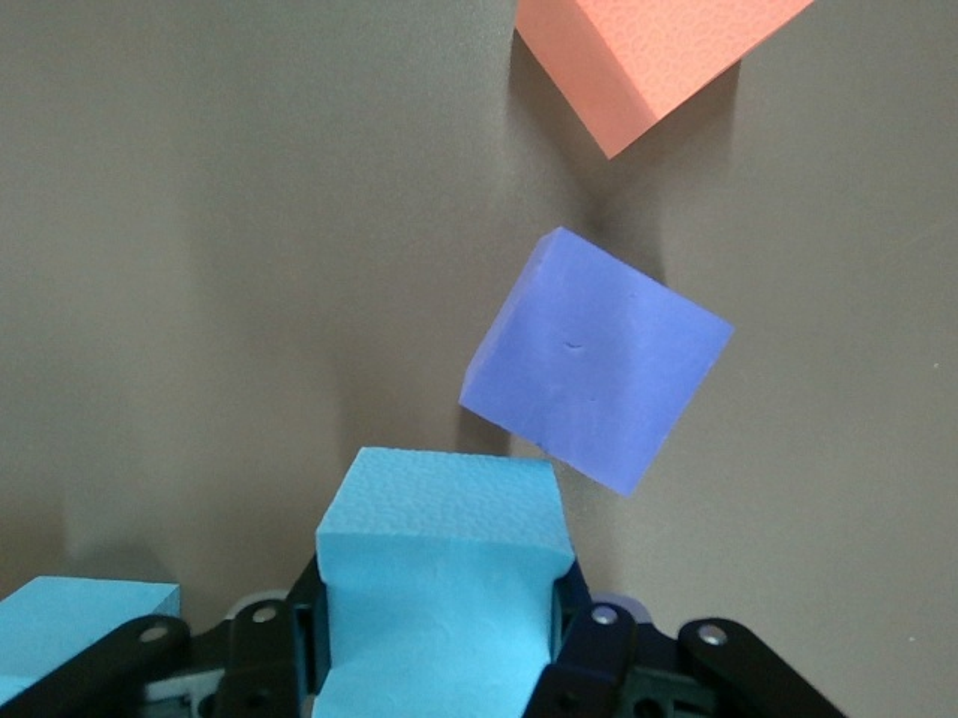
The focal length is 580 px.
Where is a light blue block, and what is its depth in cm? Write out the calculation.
Pixel: (443, 552)
Edges: (327, 582), (551, 588)
Span in the image = sqrt((551 - 327)**2 + (588 - 582)**2) = 224 px
Actual span ~ 5.1 cm
Distance from the camera = focal length * actual span / span in the image = 580 * 5.1 / 224 = 13.2 cm
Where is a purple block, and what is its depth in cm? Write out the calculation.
Pixel: (593, 358)
Edges: (542, 449), (642, 275)
Span in the image = sqrt((642 - 542)**2 + (449 - 275)**2) = 201 px
Actual span ~ 5.9 cm
Distance from the camera = focal length * actual span / span in the image = 580 * 5.9 / 201 = 17.0 cm
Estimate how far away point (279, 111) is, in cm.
21.5
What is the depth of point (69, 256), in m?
0.224
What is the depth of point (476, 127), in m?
0.216
